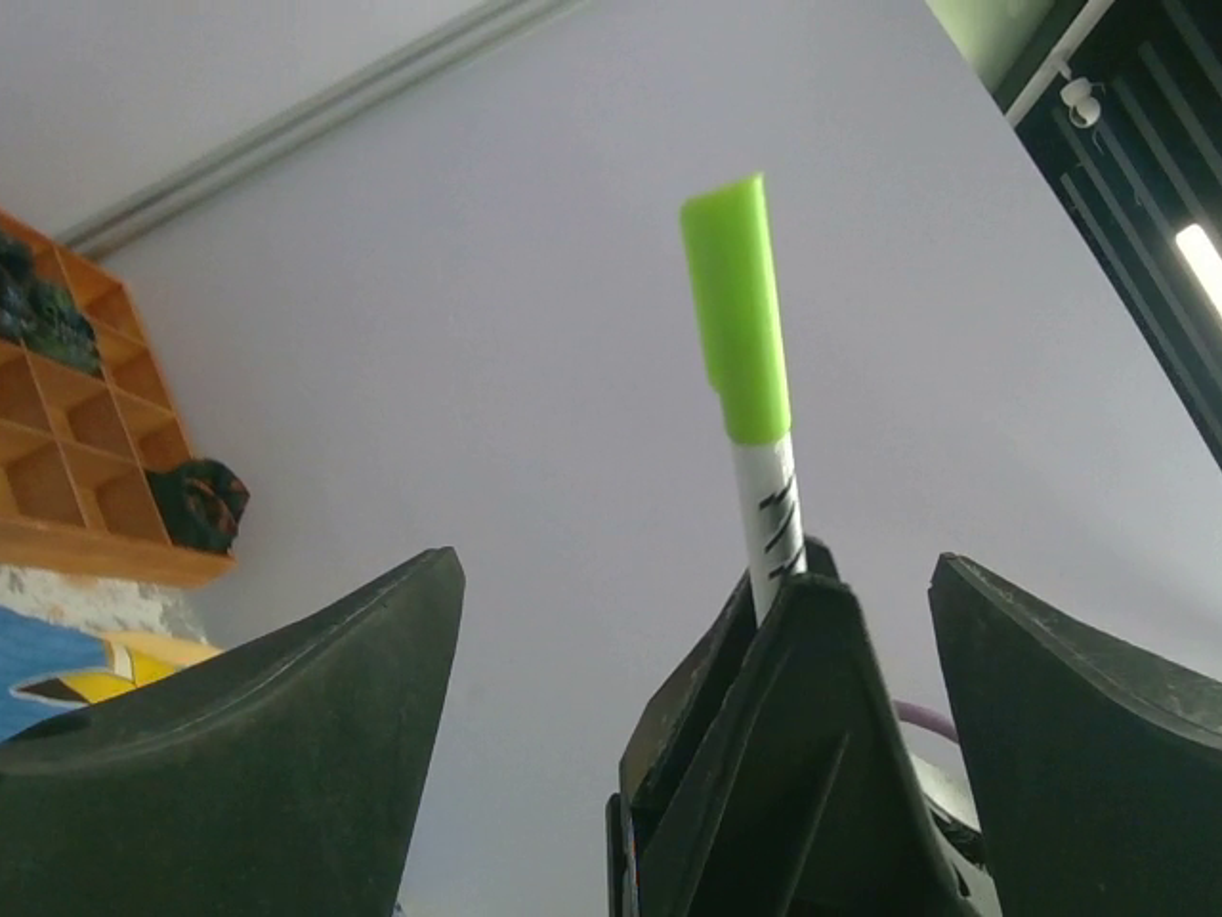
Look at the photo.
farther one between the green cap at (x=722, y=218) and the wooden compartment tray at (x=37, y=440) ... The wooden compartment tray
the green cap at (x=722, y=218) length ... 4.0 cm
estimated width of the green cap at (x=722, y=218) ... 1.2 cm
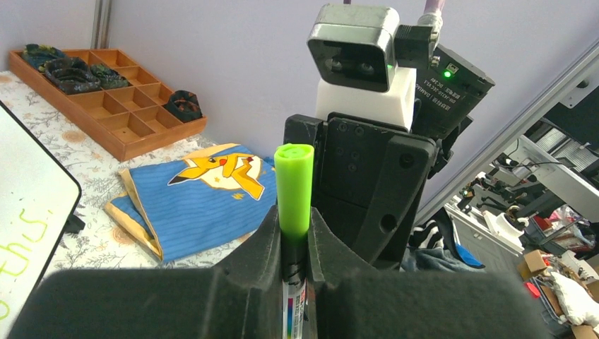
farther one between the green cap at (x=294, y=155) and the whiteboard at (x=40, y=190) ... The whiteboard
